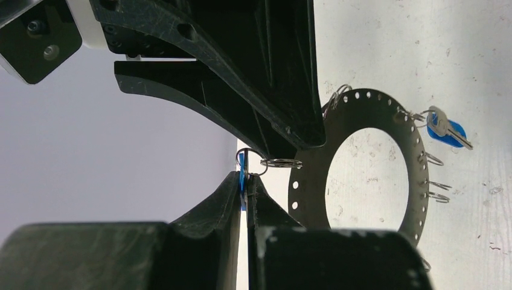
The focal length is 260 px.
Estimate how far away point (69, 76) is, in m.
0.589
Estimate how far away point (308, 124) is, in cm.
12.2
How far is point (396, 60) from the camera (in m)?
0.383
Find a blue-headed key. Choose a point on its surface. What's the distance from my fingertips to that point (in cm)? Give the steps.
Where the fingertips would meet: at (245, 178), depth ≈ 14.9 cm
Blue-headed key: at (445, 130), depth ≈ 32.4 cm
Forward = object depth - fingertip depth = 32.4 - 14.9 = 17.5 cm
Right of the fingertips ≈ 24.4 cm
Down from the fingertips ≈ -3.9 cm
Total distance = √(forward² + right² + down²) = √(17.5² + 24.4² + (-3.9)²) = 30.3 cm
